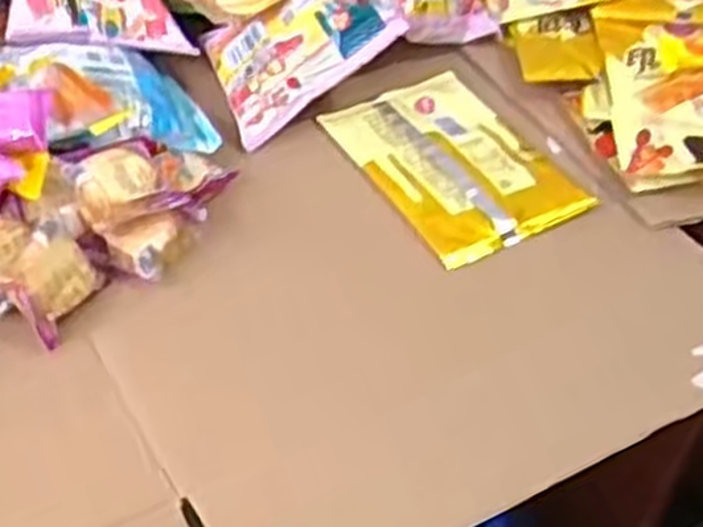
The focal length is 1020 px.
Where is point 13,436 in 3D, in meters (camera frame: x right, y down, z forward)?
(-0.167, 0.086, 0.490)

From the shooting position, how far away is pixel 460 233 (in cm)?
59.0

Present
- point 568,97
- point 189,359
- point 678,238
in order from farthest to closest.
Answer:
point 568,97 > point 678,238 > point 189,359

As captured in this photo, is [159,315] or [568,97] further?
[568,97]

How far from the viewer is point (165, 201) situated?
0.558 m

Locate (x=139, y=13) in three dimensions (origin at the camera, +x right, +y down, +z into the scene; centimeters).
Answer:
(-13.7, -15.8, 66.7)

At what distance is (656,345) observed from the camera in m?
0.559

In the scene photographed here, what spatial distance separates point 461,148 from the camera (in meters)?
0.640

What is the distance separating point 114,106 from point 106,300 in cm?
11.2

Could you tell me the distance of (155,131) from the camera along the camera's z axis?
0.603 meters

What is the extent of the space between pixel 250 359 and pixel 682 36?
34.5cm

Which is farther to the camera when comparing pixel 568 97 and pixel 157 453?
pixel 568 97

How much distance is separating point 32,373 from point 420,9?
34.4 cm

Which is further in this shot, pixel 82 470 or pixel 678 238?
pixel 678 238

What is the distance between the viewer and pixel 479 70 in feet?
2.310

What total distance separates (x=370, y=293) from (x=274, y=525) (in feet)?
0.499

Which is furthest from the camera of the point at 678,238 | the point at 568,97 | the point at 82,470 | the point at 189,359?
the point at 568,97

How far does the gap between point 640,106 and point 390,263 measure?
187 millimetres

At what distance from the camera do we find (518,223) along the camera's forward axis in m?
0.596

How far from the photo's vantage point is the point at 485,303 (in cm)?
57.2

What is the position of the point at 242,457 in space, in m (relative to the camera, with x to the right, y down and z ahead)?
(-0.055, 0.096, 0.496)

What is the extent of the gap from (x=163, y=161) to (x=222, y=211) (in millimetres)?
46

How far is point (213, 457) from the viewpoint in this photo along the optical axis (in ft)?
1.611
